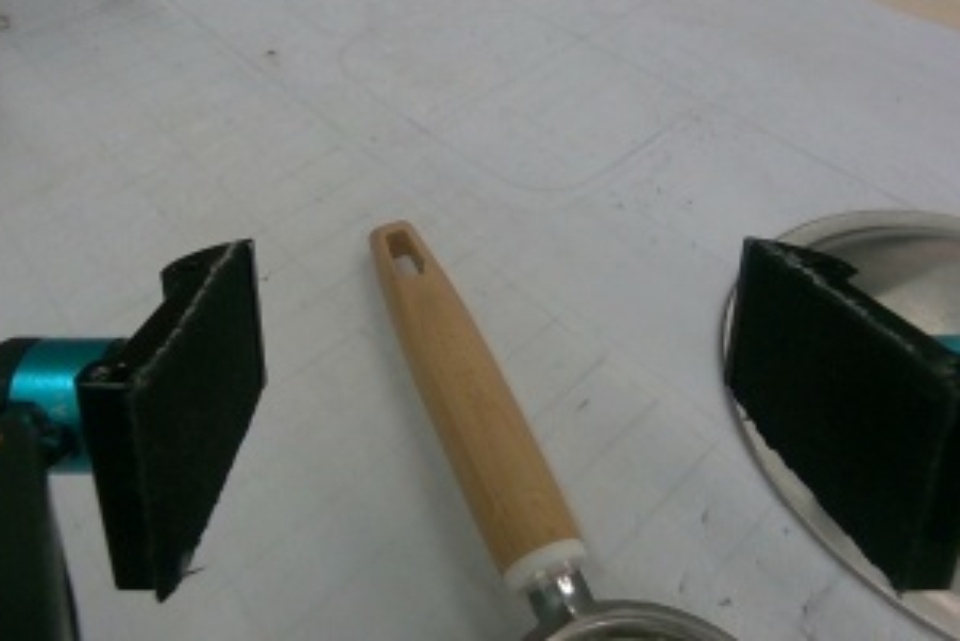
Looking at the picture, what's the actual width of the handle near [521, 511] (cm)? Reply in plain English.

Measured across, the handle near [521, 511] comes to 2.1 centimeters.

